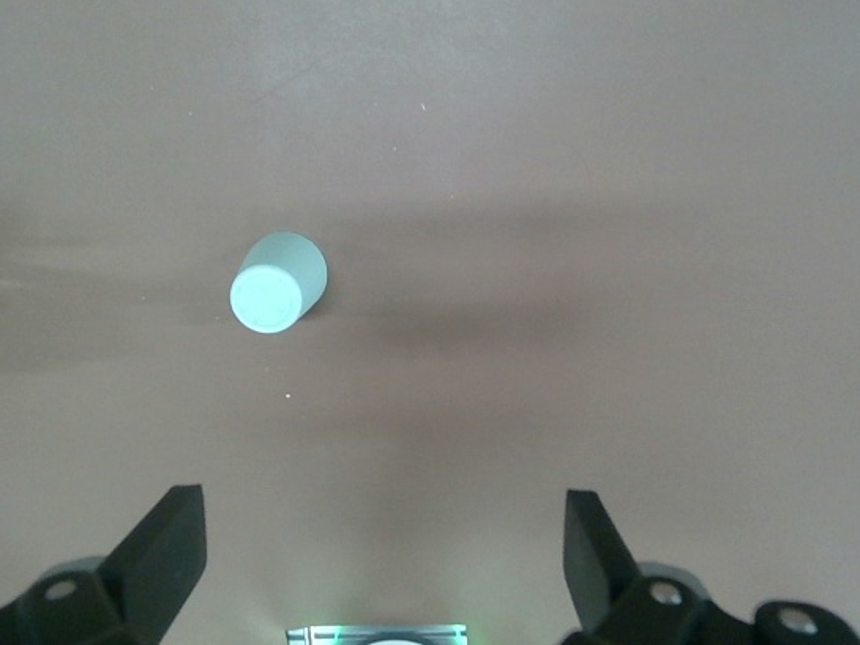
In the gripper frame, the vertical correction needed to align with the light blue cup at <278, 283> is 0.9 inches up.
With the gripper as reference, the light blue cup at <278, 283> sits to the left.
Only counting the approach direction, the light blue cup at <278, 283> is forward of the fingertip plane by 12.0 inches.
